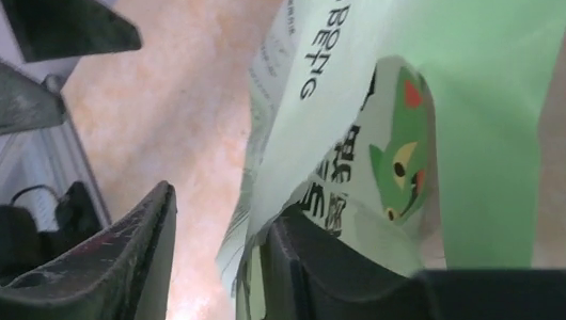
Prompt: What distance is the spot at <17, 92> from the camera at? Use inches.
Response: 6.2

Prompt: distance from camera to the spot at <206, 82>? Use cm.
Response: 48.0

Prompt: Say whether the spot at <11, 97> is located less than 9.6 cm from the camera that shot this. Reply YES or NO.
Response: NO

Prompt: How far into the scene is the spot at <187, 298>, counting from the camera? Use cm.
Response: 46.1

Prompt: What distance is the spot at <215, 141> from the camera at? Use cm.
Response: 46.3

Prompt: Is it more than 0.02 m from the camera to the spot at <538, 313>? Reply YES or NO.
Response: YES

